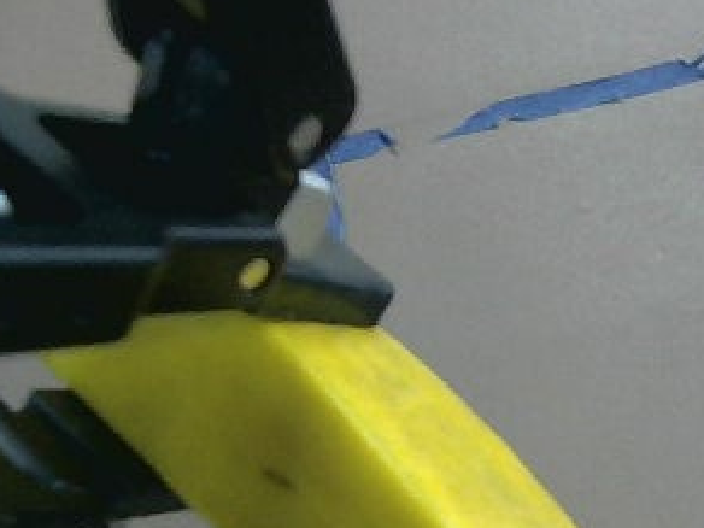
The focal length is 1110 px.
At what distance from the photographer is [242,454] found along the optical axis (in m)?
0.140

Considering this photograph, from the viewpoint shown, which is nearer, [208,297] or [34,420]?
[208,297]

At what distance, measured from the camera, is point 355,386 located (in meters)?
0.138

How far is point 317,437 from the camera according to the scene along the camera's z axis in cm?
13.4

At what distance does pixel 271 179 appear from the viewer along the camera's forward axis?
126 mm

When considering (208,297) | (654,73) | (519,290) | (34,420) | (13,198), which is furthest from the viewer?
(654,73)

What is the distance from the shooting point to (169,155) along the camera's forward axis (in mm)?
124

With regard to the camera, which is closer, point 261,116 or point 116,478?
point 261,116

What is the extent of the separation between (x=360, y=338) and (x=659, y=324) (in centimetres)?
19.5

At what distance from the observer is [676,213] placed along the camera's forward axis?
13.32 inches

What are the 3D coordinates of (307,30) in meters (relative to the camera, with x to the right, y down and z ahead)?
(-0.005, -0.024, 0.121)

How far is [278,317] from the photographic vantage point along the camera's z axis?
0.464 feet

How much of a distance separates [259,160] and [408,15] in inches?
11.01

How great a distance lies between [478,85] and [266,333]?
25.0 centimetres

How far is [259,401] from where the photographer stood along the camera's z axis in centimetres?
13.9

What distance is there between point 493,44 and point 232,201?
10.61 inches

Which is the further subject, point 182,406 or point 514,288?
point 514,288

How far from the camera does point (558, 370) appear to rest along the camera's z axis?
0.322 m

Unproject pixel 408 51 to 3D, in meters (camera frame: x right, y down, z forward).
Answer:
(0.020, -0.071, 0.386)

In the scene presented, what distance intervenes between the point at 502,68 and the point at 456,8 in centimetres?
3.1

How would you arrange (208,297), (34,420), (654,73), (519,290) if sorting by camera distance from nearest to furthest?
(208,297) → (34,420) → (519,290) → (654,73)

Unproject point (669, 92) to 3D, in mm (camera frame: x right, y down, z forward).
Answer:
(102, -55, 358)

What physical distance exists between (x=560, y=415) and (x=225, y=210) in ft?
0.687
